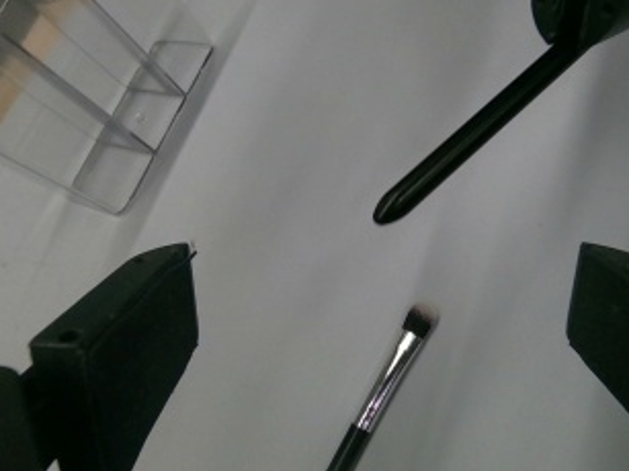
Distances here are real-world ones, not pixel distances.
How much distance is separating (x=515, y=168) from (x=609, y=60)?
6.4cm

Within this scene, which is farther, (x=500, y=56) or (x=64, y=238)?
(x=64, y=238)

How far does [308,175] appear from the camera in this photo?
225 mm

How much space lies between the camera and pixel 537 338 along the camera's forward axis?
0.157m

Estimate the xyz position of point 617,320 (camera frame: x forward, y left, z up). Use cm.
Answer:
(8.0, -5.7, -1.6)

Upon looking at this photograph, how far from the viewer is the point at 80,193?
0.786 feet

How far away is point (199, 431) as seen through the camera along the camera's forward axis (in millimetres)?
196

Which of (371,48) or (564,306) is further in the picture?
(371,48)

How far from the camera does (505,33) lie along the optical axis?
211mm

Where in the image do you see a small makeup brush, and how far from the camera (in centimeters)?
(384, 394), 17.0 centimeters

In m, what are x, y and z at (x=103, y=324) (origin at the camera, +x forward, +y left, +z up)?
(0.065, 0.030, -0.013)

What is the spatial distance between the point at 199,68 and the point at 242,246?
0.437 feet

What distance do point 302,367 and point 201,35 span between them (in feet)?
0.700

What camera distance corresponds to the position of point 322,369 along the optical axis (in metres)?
0.185

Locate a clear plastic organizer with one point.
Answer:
[56,107]

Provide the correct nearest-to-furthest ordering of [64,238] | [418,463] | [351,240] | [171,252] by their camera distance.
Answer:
[171,252] < [418,463] < [351,240] < [64,238]

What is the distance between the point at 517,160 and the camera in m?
0.185

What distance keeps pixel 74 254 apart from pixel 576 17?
0.270 meters

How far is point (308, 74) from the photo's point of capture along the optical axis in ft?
0.823
